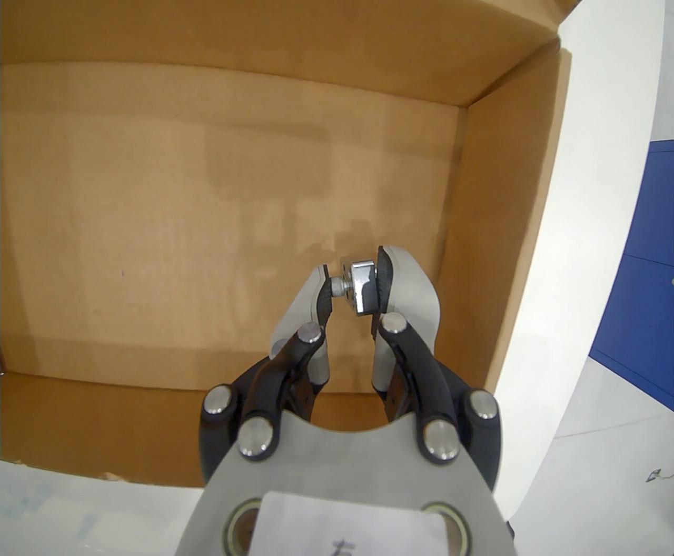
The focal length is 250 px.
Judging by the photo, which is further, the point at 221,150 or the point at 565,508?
the point at 565,508

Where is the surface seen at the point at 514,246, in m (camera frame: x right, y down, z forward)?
(0.073, -0.009, 0.111)

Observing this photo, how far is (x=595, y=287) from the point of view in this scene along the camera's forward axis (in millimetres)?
201

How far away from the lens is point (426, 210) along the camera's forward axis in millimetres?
163

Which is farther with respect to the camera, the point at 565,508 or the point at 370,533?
the point at 565,508

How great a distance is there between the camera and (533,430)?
9.38 inches

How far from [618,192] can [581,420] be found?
1.57 meters

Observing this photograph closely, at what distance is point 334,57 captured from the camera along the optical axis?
0.381 feet

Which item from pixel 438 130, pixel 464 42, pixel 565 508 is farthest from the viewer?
pixel 565 508

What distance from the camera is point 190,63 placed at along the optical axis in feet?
0.40

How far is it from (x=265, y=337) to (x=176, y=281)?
67mm

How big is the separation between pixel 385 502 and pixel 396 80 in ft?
0.55

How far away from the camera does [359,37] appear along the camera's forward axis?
10.4 cm

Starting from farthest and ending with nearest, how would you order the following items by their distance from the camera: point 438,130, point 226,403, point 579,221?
point 579,221, point 438,130, point 226,403

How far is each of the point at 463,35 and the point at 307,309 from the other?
127mm

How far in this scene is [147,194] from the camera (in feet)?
0.45

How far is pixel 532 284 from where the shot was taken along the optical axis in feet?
0.63

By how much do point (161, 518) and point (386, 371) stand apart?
1.008 feet

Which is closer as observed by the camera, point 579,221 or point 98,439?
point 98,439

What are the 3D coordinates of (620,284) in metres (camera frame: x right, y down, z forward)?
(0.724, 0.050, 0.643)

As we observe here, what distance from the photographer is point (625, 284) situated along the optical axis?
0.63m

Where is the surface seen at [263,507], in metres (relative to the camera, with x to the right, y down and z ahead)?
(-0.017, 0.047, 0.045)

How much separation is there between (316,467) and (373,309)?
7.2cm
